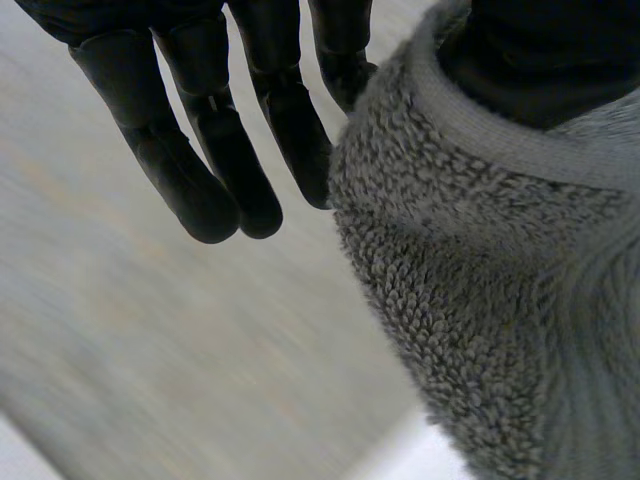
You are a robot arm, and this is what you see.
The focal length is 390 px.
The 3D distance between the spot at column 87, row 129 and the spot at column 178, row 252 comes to 0.20m.
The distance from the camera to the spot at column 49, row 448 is 0.50m.
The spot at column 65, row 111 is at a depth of 0.52m.
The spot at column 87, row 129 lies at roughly 0.52m from the camera.
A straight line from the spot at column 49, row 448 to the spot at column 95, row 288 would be 0.21m long.
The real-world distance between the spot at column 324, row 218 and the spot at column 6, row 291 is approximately 0.42m.
